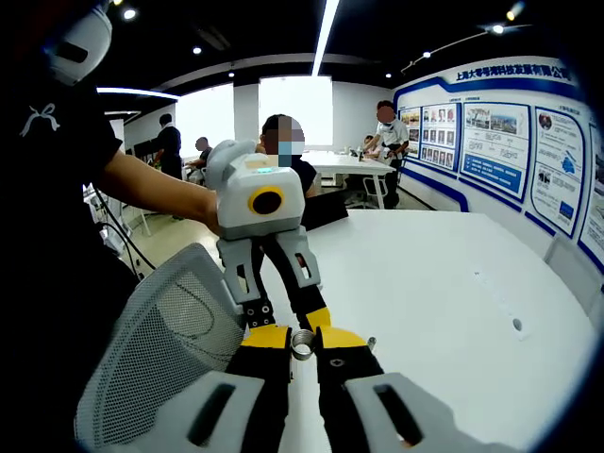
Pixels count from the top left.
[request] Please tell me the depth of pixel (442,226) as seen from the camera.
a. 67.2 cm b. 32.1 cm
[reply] a
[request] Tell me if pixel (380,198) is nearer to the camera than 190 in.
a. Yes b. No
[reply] a
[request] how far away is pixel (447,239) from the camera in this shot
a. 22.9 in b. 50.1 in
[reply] a
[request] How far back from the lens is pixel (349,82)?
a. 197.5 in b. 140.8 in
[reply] b
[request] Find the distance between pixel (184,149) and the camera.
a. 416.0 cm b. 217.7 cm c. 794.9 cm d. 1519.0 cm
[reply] a
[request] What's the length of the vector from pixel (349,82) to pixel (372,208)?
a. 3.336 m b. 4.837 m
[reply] a
